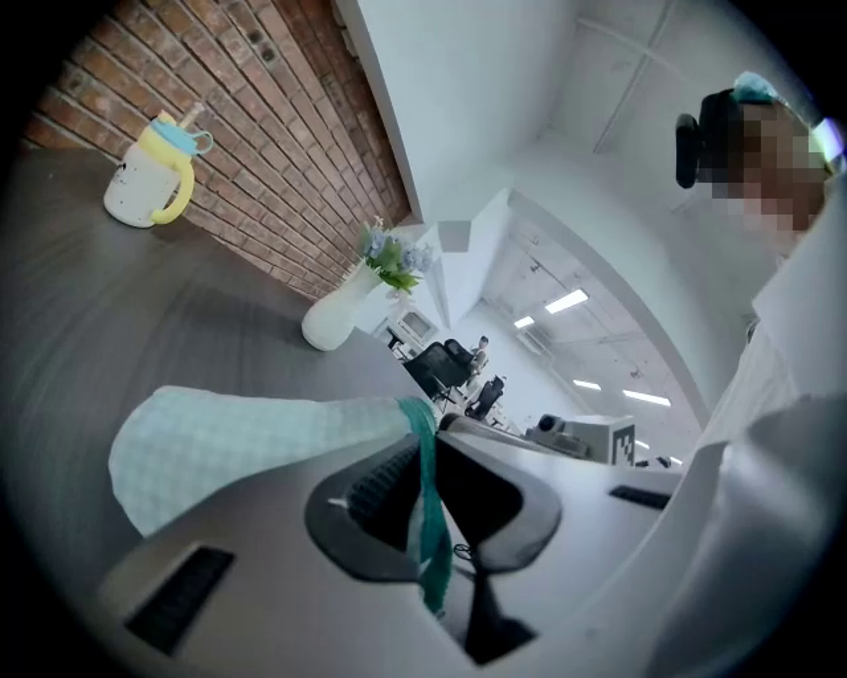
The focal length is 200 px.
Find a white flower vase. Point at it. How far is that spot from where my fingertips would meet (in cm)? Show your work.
Where the fingertips would meet: at (438, 429), depth ≈ 11.0 cm
White flower vase: at (331, 321), depth ≈ 38.9 cm
Ahead = object depth - fingertip depth = 38.9 - 11.0 = 27.9 cm
Right of the fingertips ≈ -20.0 cm
Down from the fingertips ≈ -8.7 cm
Total distance = sqrt(ahead^2 + right^2 + down^2) = sqrt(27.9^2 + (-20.0)^2 + (-8.7)^2) = 35.4 cm
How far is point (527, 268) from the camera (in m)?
3.475
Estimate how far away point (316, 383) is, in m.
0.307
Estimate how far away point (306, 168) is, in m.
0.540
